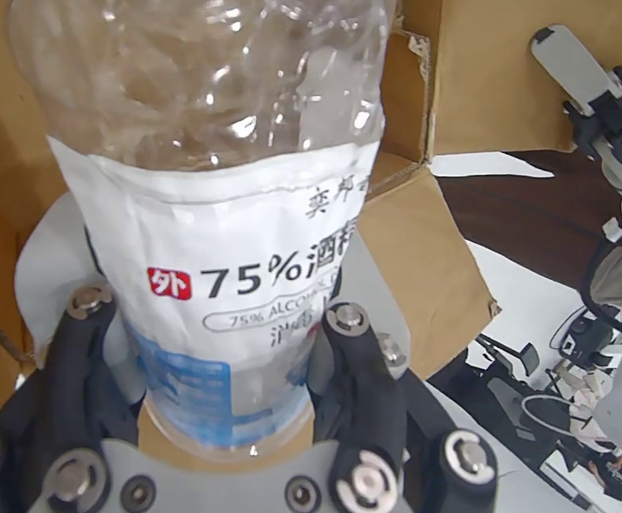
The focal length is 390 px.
Work out how far pixel (343, 325) is from the camera's viewpoint. In meters, please.
0.10 meters

Estimate, in the real 3D scene, the distance from pixel (27, 280) to pixel (249, 187). In meters, please.
0.08 meters

Measure how far pixel (244, 438) and pixel (607, 116) are from each other. In meters, please.
0.26 meters

I'd like the distance from the camera to pixel (244, 438). In meters, please.
0.11 meters

Pixel (249, 187) or pixel (27, 280), which one's closer?
Pixel (249, 187)

Where along the depth axis is pixel (138, 156), counting from the camera? In meters, please.
0.06 meters

Tell me the distance from the viewpoint to pixel (334, 100). In meters, please.
0.07 meters

